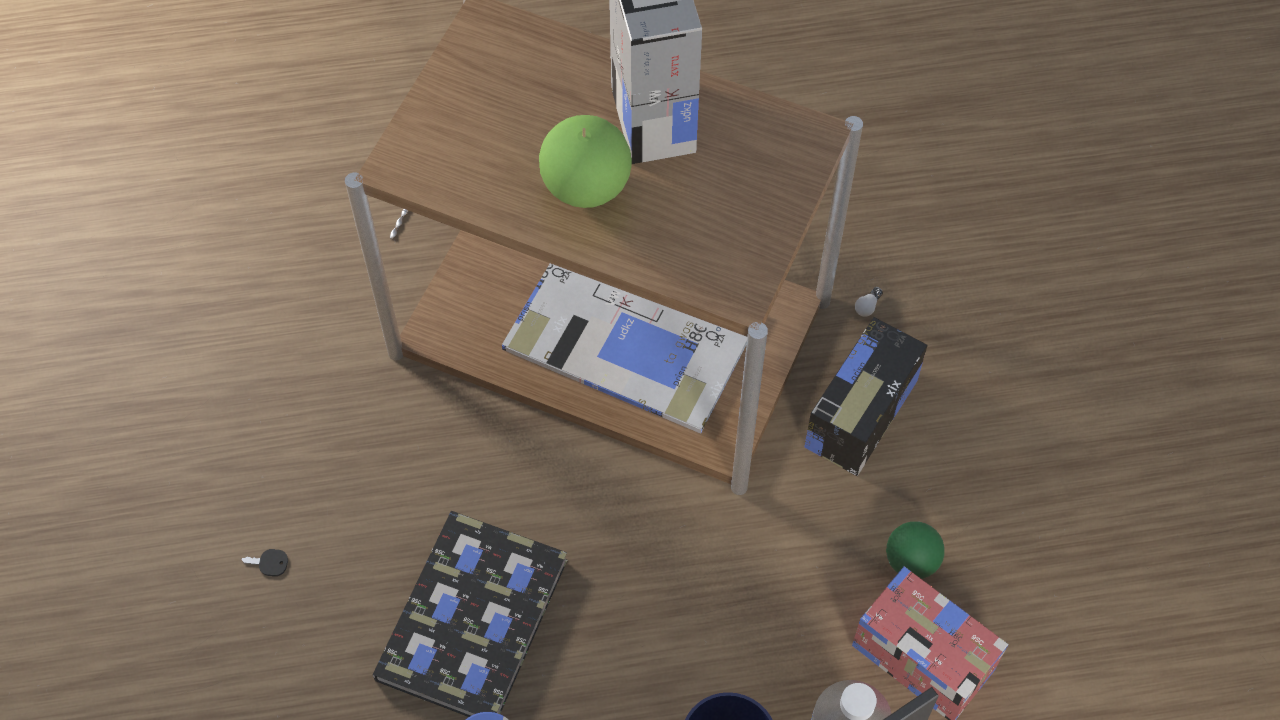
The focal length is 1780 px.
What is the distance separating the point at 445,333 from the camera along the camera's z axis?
1873 millimetres

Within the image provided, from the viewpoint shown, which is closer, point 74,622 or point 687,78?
point 687,78

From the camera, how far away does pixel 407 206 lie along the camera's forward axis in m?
1.60

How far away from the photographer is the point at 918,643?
1647 millimetres

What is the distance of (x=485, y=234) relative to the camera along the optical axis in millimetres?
1585

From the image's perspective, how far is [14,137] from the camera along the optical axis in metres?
2.02

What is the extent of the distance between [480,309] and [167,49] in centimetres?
52.8

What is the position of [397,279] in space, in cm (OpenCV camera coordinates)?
(-26.3, -8.7, 192.6)

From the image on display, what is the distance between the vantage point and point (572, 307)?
6.160 ft

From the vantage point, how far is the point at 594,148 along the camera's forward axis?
1529mm

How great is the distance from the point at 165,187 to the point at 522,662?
69.2 centimetres

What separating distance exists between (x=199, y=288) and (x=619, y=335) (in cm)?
46.1

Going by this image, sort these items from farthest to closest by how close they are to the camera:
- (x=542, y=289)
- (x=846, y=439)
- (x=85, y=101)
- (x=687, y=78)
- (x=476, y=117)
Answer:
(x=85, y=101) > (x=542, y=289) > (x=846, y=439) > (x=476, y=117) > (x=687, y=78)

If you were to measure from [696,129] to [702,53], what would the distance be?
1.690ft

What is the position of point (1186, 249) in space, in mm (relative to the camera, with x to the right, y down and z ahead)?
(598, -121, 1946)

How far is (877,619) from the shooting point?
65.30 inches

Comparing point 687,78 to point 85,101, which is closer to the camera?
point 687,78

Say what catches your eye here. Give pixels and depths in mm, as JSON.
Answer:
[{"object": "key", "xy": [270, 562], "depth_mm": 1762}, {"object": "ball", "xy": [915, 549], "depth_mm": 1715}]
